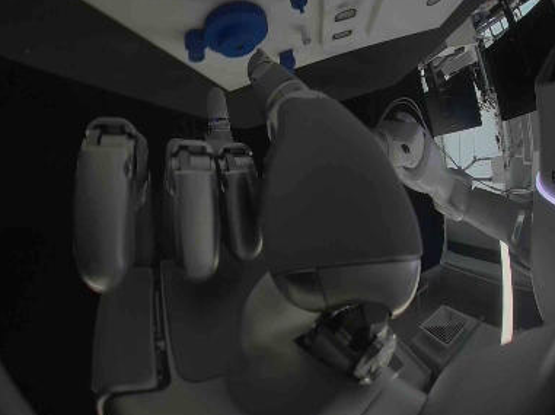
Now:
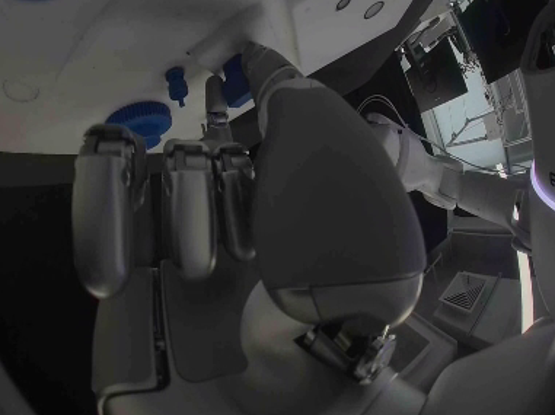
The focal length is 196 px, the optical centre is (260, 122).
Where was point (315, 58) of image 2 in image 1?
[381, 28]
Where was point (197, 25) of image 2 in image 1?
out of view
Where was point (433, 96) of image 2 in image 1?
[448, 122]
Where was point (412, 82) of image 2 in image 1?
[430, 104]
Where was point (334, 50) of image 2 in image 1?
[395, 26]
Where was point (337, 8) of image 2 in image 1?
out of view
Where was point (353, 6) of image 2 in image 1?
out of view
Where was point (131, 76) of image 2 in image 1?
out of view
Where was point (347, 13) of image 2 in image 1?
out of view
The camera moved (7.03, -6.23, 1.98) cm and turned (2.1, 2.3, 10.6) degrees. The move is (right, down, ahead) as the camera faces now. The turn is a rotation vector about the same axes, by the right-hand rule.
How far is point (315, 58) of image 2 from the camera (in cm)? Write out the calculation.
In image 1: (381, 28)
Lens distortion: too large to triangulate
Depth by eye ~ 21.4 cm
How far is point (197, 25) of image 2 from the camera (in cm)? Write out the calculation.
In image 1: out of view, so can't triangulate
Depth by eye ~ 10.3 cm
